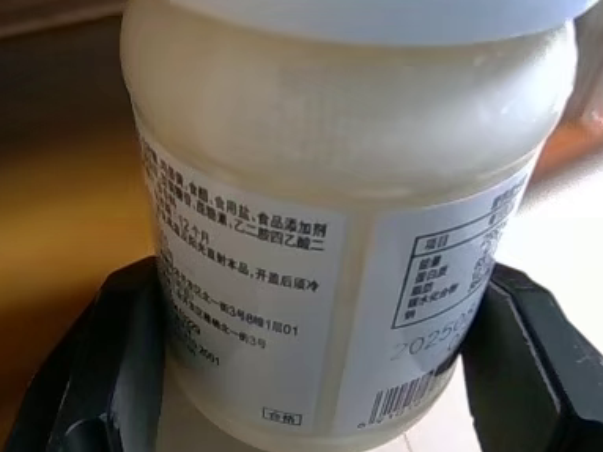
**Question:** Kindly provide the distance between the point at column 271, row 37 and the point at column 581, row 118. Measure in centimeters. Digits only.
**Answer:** 16.0

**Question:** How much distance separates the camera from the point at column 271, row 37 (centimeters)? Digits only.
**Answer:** 5.9

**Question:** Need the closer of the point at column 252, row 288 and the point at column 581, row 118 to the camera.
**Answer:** point at column 252, row 288

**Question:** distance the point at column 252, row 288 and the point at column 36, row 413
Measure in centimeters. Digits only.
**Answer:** 2.9

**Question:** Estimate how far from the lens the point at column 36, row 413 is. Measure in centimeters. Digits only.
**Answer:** 6.9

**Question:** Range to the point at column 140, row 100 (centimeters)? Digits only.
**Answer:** 7.2

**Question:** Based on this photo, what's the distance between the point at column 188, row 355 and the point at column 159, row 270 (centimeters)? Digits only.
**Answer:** 1.4

